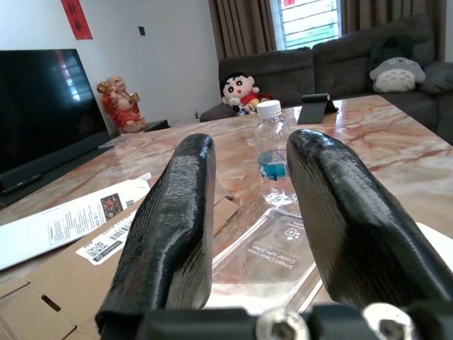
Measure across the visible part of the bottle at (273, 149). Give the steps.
Actual size ≈ 13.5 cm
Endpoints: (269, 101), (278, 205)
Apparent size = sqrt((278 - 269)^2 + (205 - 101)^2) = 104 px
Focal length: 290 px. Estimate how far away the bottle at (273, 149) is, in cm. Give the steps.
Depth = focal length * actual size / apparent size = 290 * 13.5 / 104 = 37.6 cm
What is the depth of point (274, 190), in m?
0.371
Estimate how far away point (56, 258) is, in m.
0.355
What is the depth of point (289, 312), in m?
0.051
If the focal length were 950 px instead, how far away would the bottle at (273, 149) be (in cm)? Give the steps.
Depth = focal length * actual size / apparent size = 950 * 13.5 / 104 = 123.3 cm
